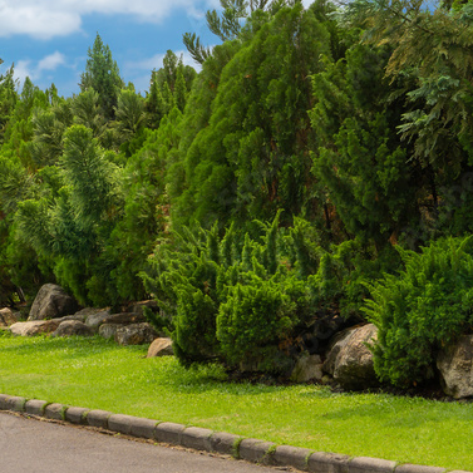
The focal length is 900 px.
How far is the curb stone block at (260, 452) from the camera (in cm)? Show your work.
Endpoints: (238, 445), (272, 451)
True size ≈ 32.2 cm
Size in pixels = √((272 - 238)² + (451 - 445)²) = 35 px
Depth = focal length · true size / size in pixels = 900 · 32.2 / 35 = 828.0 cm
